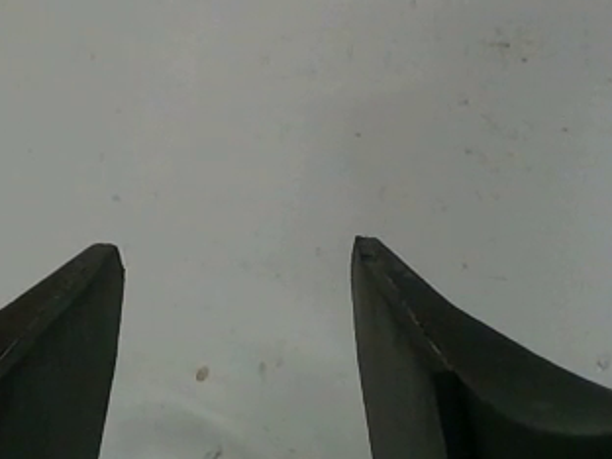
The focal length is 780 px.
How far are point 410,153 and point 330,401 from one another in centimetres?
7.6

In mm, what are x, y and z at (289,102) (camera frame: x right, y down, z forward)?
(-6, -42, 255)

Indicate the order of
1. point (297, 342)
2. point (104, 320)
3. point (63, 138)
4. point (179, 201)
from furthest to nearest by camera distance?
point (63, 138) → point (179, 201) → point (297, 342) → point (104, 320)

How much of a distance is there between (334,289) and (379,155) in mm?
43

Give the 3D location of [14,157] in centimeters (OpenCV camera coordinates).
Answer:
(-12.2, -3.0, 31.6)

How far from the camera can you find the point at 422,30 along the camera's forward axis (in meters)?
0.23

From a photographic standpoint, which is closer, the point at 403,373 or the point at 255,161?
the point at 403,373

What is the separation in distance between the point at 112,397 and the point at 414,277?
0.603 ft

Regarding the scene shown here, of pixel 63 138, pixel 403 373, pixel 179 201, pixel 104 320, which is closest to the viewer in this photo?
pixel 403 373

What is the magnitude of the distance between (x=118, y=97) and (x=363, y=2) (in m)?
0.10

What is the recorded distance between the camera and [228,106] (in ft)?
0.88

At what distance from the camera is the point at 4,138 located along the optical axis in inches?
12.65

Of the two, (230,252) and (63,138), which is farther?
(63,138)

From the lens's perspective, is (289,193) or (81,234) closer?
(289,193)

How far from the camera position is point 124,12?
297 mm

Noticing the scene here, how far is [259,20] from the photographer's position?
26.5 cm

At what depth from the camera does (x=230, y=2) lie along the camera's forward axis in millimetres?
273

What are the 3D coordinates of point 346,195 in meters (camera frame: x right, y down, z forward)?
(0.012, -0.011, 0.241)

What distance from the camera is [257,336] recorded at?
249mm

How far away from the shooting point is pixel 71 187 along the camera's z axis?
0.978ft

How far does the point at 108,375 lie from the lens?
0.439ft

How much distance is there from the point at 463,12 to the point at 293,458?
14.2 cm

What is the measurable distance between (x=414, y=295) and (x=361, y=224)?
0.12 metres
